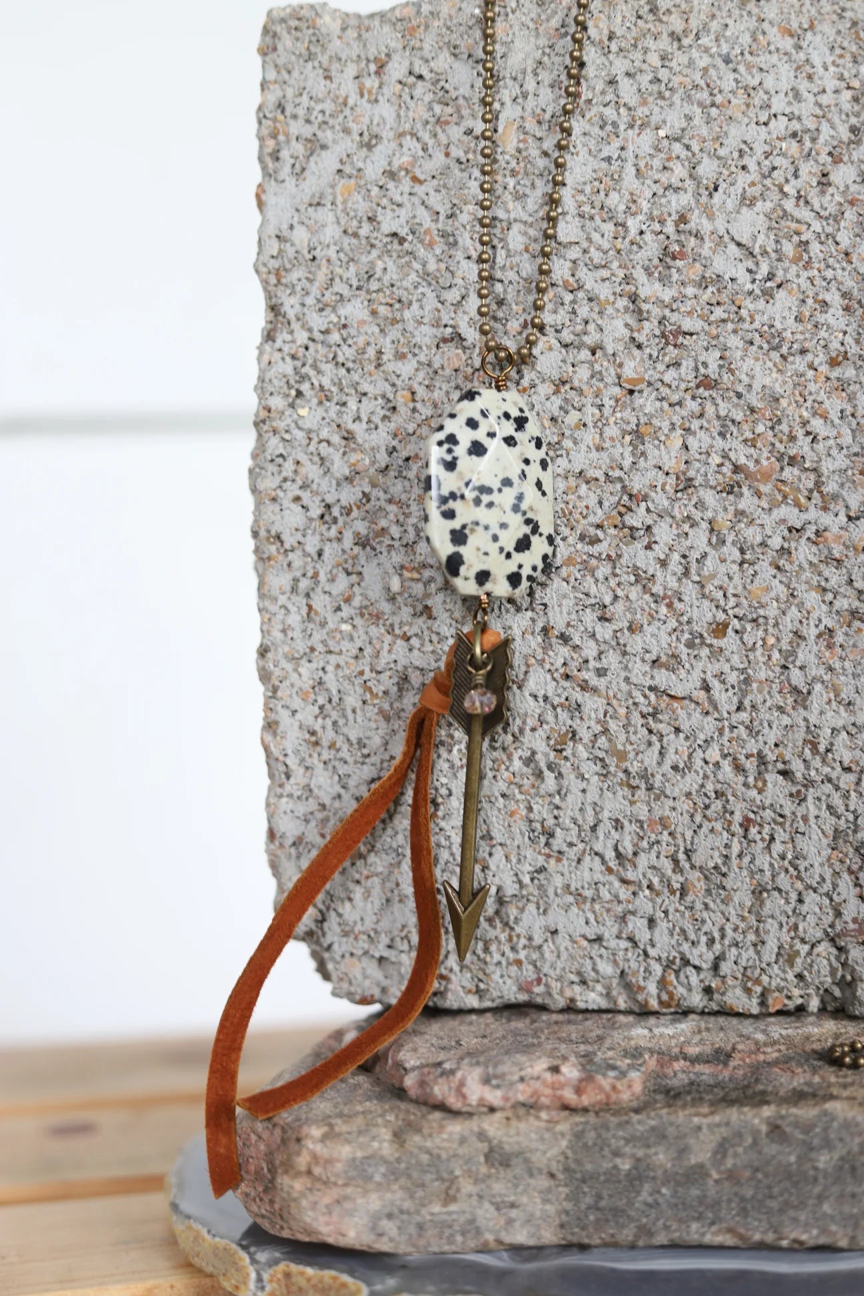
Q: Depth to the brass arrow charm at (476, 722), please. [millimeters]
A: 264 mm
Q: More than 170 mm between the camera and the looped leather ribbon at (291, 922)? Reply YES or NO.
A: YES
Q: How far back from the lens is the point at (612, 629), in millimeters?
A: 268 mm
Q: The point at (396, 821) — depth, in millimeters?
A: 273 mm
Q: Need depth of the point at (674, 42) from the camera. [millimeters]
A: 268 mm
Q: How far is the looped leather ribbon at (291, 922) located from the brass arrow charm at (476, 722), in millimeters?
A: 43 mm
